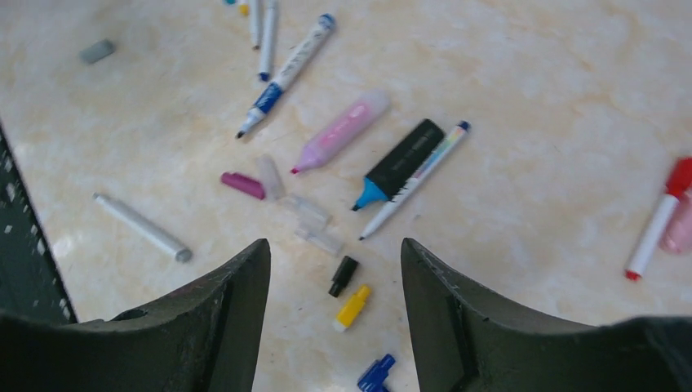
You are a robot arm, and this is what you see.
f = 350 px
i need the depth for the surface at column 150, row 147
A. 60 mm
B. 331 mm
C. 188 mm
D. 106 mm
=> B
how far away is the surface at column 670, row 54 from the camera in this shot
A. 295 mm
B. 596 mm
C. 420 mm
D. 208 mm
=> A
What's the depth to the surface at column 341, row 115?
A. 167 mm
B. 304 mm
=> B
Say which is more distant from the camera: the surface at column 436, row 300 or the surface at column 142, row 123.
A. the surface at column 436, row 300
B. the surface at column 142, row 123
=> B
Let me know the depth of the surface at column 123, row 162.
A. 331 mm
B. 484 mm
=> A
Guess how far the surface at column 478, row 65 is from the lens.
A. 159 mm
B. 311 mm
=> B
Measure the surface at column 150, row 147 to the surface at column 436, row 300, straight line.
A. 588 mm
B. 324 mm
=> B
